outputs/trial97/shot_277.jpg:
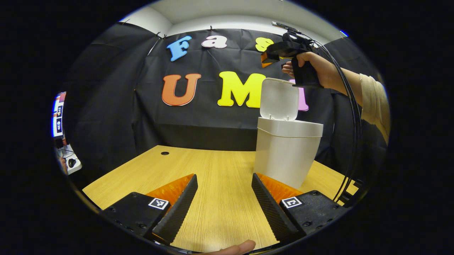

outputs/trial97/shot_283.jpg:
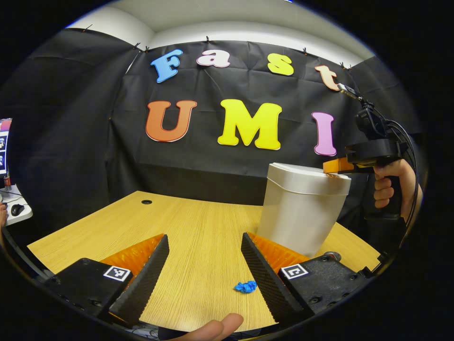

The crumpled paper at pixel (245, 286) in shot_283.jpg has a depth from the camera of 9in.
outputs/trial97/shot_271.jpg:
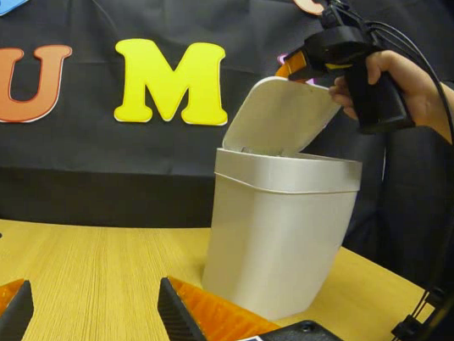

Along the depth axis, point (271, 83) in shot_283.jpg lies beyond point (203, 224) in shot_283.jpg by 10in.
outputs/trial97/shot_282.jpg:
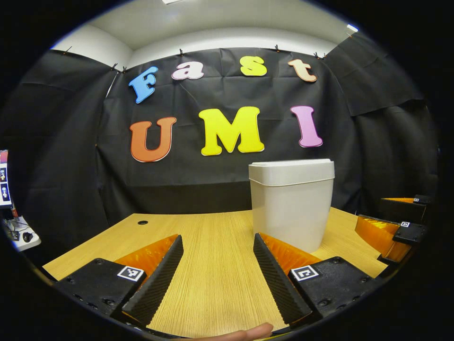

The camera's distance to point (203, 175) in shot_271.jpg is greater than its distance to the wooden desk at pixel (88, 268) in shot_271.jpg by 13in.
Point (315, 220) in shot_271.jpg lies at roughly 13in from the camera.
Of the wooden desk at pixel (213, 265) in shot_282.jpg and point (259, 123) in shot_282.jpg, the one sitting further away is point (259, 123) in shot_282.jpg.
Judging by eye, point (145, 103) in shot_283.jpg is 28in from the camera.
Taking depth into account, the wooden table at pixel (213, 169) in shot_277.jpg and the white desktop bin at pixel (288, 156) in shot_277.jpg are 13in apart.
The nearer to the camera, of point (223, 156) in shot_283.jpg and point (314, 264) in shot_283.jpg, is point (314, 264) in shot_283.jpg.
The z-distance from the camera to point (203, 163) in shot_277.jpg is 20in.
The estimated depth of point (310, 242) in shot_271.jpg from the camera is 13in.
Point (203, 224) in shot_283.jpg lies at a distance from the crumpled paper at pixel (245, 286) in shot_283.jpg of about 12in.
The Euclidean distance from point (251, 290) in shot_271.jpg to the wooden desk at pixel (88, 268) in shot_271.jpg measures 12in.
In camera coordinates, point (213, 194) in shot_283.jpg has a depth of 30in.
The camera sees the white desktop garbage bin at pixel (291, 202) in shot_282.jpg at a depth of 11in.
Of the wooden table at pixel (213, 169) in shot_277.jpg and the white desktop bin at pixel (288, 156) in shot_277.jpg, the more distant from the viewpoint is the wooden table.
